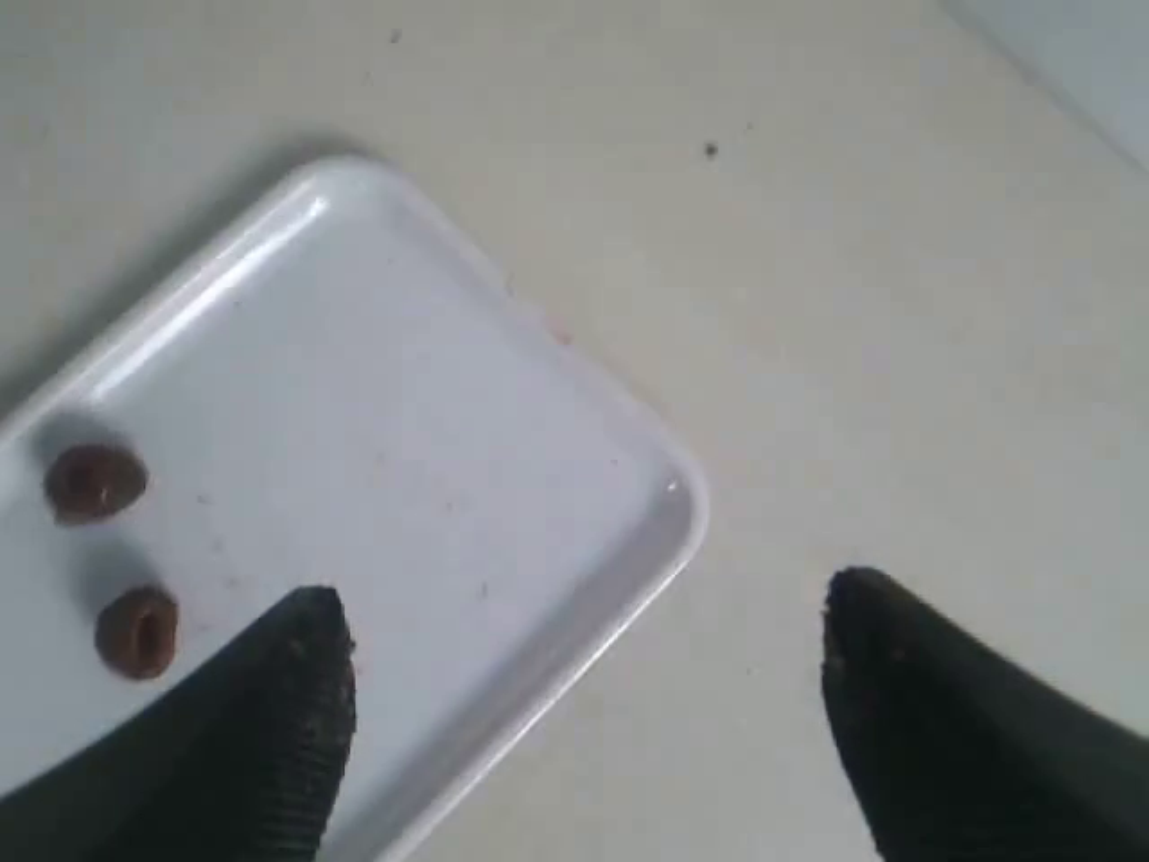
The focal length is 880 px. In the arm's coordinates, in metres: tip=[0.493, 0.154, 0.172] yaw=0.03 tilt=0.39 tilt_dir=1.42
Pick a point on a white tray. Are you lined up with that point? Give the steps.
White tray: at (349, 417)
Where the gripper would land: (525, 507)
Offset right in the picture ≈ -0.061 m
Offset up in the picture ≈ 0.031 m
Picture right, in the arm's axes = (cos(yaw), sin(yaw)) = (cos(0.03), sin(0.03)) = (1.000, 0.030)
Picture up, in the arm's axes = (-sin(yaw), cos(yaw)) = (-0.030, 1.000)
Move = offset right × picture right + offset up × picture up = -0.061 × (1.000, 0.030) + 0.031 × (-0.030, 1.000) = (-0.062, 0.029) m
Target = tip + move = (0.493, 0.154) + (-0.062, 0.029) = (0.431, 0.183) m
Distance to move = √((-0.062)² + 0.029²) = 0.068 m
Lined up (within 0.02 m)? 0.068 ≥ 0.02, so no
